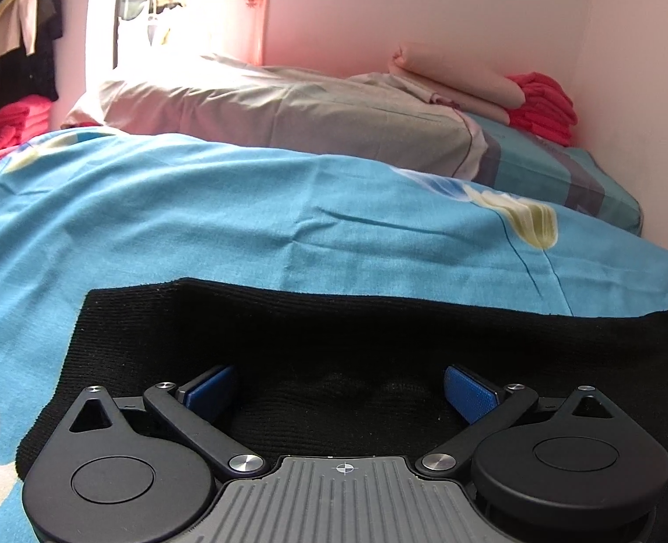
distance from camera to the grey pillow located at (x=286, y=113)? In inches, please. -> Seen from the camera, the grey pillow located at (x=286, y=113) lies at a depth of 26.1 in.
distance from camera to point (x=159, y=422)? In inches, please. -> Seen from the camera, point (x=159, y=422) lies at a depth of 3.2 in.
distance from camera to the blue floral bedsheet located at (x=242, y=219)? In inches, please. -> Seen from the camera, the blue floral bedsheet located at (x=242, y=219) lies at a depth of 9.0 in.
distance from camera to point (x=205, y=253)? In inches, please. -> Seen from the camera, point (x=205, y=253) lies at a depth of 8.0 in.
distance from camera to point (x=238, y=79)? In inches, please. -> Seen from the camera, point (x=238, y=79) lies at a depth of 30.6 in.
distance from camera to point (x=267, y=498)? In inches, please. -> Seen from the camera, point (x=267, y=498) lies at a depth of 2.0 in.
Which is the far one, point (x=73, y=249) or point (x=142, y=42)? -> In this photo, of point (x=73, y=249) and point (x=142, y=42), the more distant one is point (x=142, y=42).
